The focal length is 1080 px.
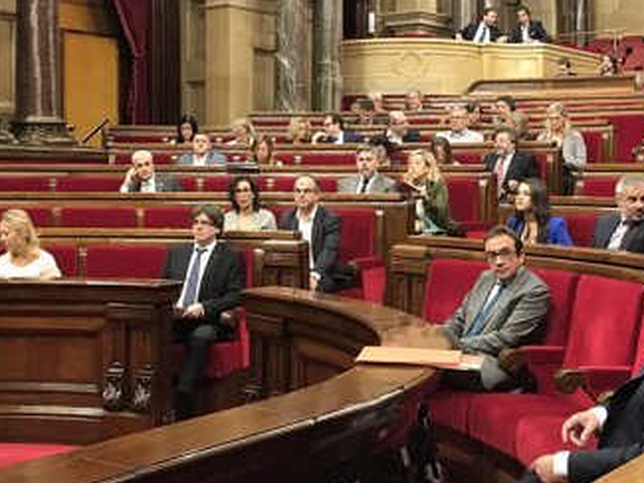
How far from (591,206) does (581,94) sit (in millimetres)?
6800

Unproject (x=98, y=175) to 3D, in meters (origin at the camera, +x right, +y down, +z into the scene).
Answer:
(-1.65, -0.49, 7.99)

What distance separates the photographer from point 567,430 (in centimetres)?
252

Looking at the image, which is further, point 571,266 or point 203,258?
point 203,258

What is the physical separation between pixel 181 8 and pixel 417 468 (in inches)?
442

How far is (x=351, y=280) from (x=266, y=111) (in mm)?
7742

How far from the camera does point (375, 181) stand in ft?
20.9

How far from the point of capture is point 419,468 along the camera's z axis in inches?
99.1

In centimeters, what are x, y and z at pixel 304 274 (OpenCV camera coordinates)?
(-8, 14, 475)

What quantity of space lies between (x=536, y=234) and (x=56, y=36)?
20.9 feet

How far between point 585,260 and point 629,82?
29.1 ft

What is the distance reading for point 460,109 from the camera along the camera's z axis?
901 centimetres

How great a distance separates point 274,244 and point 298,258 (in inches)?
4.8

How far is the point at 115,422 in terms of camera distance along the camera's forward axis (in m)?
4.24

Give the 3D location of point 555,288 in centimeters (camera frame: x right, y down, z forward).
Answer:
(82, 16, 379)

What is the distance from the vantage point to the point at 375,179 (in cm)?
636

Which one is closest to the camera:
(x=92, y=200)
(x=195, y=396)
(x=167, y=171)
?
(x=195, y=396)

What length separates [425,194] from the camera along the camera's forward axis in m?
5.98

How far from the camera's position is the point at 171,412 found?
427 cm

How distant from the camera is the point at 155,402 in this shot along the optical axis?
425 centimetres

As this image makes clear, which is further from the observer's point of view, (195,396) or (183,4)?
(183,4)

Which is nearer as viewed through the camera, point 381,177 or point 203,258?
point 203,258

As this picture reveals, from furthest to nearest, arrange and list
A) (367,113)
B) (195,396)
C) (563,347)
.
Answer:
(367,113) > (195,396) > (563,347)
